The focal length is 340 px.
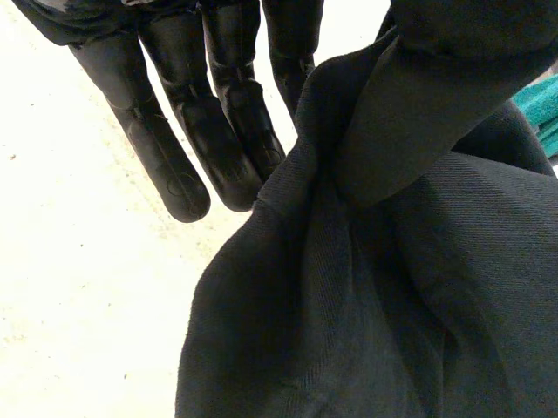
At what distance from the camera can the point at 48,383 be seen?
51.6 centimetres

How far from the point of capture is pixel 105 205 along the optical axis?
22.86 inches

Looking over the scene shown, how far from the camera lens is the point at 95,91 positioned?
596 mm

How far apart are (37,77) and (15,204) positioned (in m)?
0.213

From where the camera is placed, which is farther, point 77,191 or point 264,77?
point 264,77

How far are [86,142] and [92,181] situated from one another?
0.224ft

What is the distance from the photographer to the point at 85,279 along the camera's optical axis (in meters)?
0.554

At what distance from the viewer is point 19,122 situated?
53.9cm

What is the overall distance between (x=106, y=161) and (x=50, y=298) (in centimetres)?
23.8

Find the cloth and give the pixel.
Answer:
[391,286]

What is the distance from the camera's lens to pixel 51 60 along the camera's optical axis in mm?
569

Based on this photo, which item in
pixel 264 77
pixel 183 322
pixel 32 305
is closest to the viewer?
pixel 32 305

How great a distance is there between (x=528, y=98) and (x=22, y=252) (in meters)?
0.836

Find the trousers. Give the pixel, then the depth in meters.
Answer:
(546, 105), 0.522 meters

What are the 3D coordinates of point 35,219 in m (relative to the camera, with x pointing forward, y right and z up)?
(0.533, -0.384, -0.013)

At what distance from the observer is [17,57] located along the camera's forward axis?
54.8 centimetres

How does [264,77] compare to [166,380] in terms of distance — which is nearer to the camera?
[166,380]

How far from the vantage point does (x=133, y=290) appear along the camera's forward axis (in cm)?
58.4

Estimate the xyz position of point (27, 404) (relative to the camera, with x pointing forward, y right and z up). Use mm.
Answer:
(502, -372, -285)
